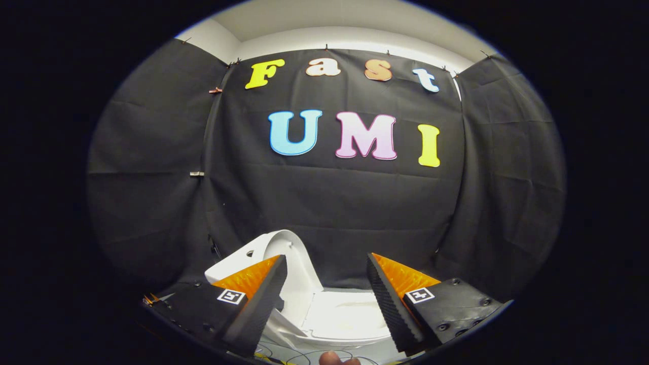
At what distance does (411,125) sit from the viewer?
83.5cm

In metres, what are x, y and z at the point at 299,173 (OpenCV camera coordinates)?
(-0.163, -0.072, 0.900)

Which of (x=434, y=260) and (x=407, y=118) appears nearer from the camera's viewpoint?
(x=407, y=118)

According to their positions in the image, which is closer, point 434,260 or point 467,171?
point 467,171

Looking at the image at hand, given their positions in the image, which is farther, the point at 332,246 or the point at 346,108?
the point at 332,246

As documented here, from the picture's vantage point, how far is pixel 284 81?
82.6 centimetres

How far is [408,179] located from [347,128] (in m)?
0.490

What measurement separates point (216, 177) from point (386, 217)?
3.687 feet

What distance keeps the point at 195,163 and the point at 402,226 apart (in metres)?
1.417

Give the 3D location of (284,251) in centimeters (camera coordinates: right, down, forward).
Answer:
(-16.1, 27.5, 52.6)

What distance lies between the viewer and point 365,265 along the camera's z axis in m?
1.007

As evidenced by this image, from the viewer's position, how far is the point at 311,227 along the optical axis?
951 millimetres

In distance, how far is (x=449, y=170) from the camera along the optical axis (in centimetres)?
84.9

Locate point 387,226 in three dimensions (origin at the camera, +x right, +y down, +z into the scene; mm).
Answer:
(358, 294, 937)

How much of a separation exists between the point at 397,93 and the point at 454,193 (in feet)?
2.776

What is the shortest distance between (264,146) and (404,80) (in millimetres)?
1061

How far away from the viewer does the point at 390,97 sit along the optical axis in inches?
32.36

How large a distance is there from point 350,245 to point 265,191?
25.51 inches

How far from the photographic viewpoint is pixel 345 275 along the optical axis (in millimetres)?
1027

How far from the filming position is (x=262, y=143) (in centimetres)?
88.1

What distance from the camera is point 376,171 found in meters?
0.885
